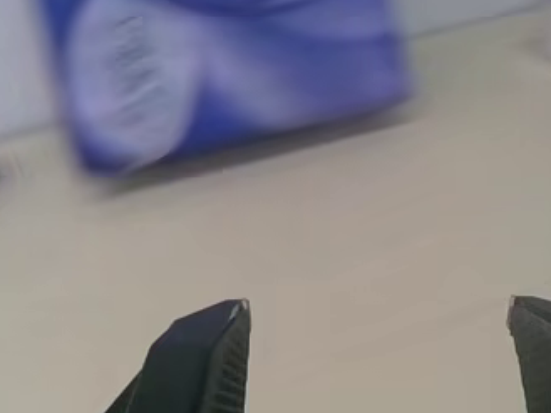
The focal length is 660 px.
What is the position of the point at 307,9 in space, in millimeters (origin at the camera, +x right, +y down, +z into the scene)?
(22, -134, 462)

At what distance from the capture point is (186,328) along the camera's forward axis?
8.5 cm

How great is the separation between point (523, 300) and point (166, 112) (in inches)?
14.48

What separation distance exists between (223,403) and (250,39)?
401mm

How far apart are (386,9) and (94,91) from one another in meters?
0.208

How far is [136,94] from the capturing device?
438mm

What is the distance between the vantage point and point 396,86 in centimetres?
47.8

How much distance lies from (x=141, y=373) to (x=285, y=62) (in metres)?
0.401

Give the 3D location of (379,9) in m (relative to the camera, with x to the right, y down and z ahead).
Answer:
(0.074, -0.139, 0.475)

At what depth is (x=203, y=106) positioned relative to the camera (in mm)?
447

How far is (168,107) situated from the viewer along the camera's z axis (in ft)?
1.450

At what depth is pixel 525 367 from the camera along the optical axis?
9.5 cm

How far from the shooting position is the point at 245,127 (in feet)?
1.487

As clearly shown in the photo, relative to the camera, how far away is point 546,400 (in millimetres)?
86

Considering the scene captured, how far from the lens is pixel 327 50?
0.466 meters

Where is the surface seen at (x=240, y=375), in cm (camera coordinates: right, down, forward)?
(-0.5, 2.3, 8.8)
